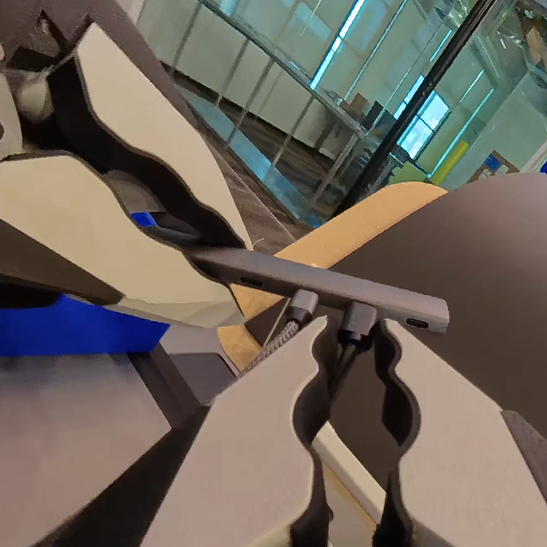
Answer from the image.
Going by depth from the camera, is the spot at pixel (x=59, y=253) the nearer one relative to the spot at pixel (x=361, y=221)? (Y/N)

Y

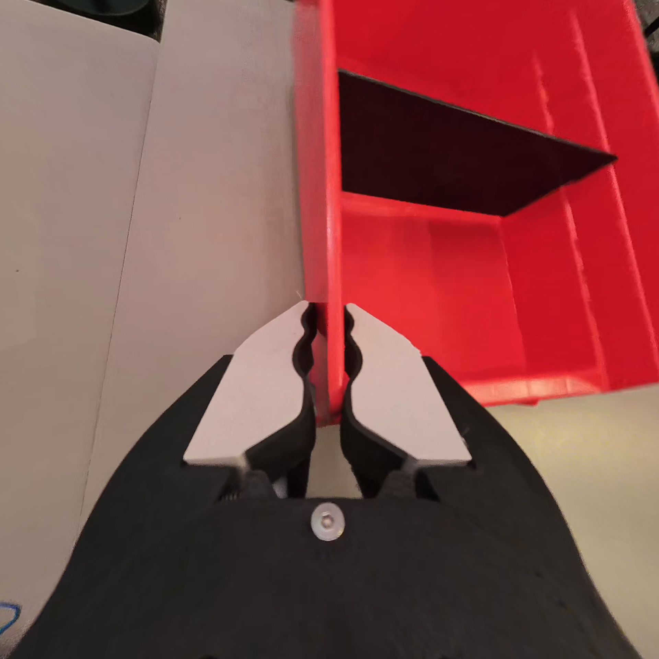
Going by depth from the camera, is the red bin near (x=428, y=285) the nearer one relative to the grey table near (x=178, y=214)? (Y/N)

N

